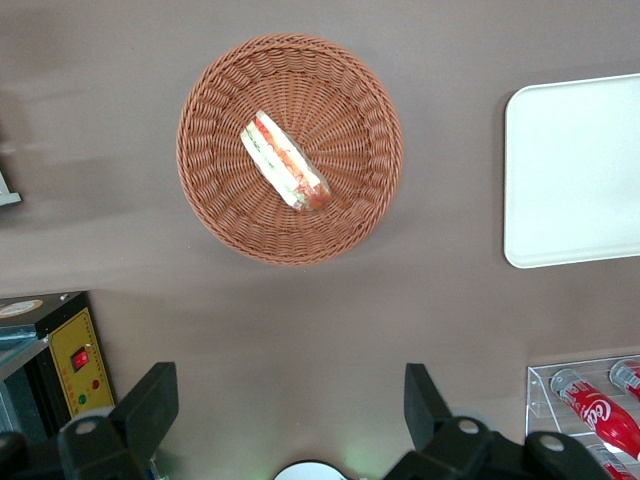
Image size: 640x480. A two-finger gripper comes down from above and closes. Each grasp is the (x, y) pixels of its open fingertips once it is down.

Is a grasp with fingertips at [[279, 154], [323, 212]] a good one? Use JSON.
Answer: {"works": false, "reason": "slips"}

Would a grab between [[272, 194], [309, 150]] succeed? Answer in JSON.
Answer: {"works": true}

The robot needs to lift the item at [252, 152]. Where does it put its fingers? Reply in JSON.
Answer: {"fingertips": [[267, 190], [311, 151]]}

